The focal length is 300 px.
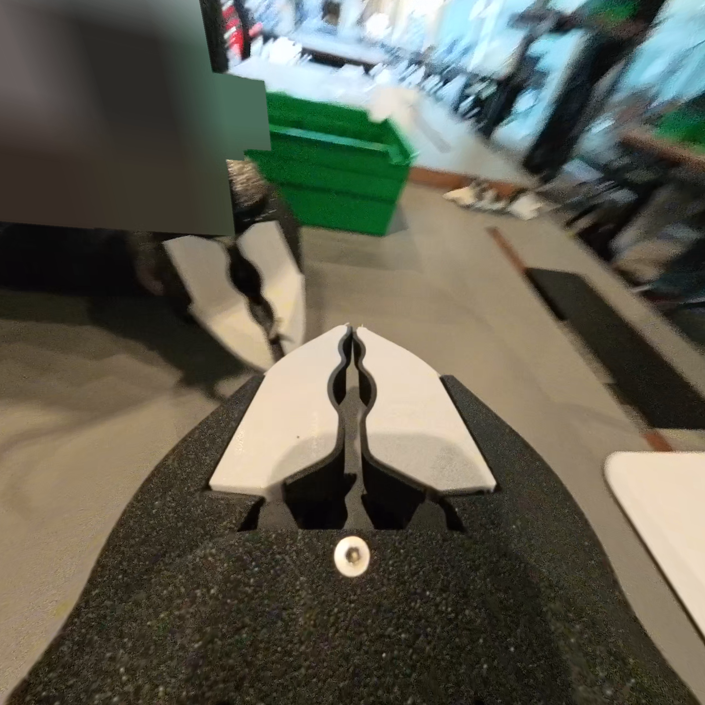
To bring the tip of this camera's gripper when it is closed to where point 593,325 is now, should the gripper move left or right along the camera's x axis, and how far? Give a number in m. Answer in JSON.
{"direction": "right", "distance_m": 0.287}

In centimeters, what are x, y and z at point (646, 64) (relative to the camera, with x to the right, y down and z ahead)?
(357.3, -349.3, 359.1)

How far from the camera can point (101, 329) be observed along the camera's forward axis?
228 millimetres

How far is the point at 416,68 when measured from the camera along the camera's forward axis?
4.296 meters

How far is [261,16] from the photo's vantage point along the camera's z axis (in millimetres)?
3088

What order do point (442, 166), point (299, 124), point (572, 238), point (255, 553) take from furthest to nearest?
point (442, 166), point (572, 238), point (299, 124), point (255, 553)

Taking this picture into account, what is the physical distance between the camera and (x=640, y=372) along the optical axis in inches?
12.05

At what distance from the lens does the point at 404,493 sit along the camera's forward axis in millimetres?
67

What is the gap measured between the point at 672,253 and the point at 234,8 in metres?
3.944

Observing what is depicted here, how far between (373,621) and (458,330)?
0.288 metres

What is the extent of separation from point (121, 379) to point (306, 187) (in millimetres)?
279

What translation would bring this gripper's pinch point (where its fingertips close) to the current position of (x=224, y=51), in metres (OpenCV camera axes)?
(-0.058, -0.127, -0.008)

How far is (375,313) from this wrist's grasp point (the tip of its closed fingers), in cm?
16.0

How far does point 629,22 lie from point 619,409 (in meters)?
3.397

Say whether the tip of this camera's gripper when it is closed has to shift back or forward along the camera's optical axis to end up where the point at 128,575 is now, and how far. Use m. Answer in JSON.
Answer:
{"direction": "back", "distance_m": 0.093}

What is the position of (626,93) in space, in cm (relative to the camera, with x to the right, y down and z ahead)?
(346.9, -328.3, 374.4)

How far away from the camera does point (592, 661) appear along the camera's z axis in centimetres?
3.8

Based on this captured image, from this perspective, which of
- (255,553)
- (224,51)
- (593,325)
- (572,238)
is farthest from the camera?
(572,238)

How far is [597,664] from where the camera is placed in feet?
0.125

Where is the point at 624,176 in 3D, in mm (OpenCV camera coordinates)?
(2861, -1859, 3117)

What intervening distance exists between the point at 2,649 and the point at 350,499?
0.152 meters

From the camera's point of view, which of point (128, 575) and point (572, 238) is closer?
point (128, 575)

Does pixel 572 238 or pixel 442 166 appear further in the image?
pixel 442 166

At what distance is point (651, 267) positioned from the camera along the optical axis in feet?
7.640

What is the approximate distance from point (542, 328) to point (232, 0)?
2980 millimetres

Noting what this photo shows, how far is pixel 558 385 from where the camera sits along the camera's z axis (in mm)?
273

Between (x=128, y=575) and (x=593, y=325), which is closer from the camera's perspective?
(x=128, y=575)
